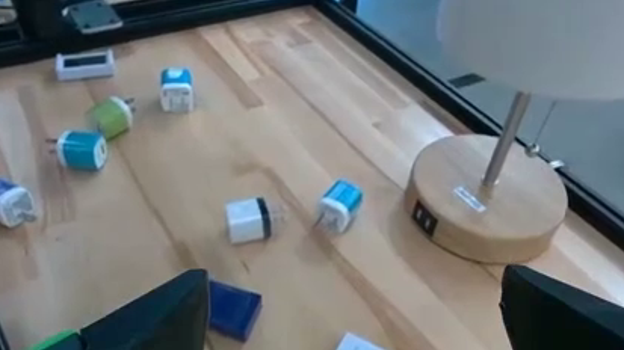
If this photo is mirrored horizontally, which side of the dark blue block at (234, 303) will the white cylinder at (567, 17) be on, left or right? Answer in JSON.
Answer:
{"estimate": "left"}
If the image were flipped so that up becomes down, which side of the white cylinder at (567, 17) would the dark blue block at (234, 303) be on, right or left? Answer in JSON.
Answer:
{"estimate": "left"}
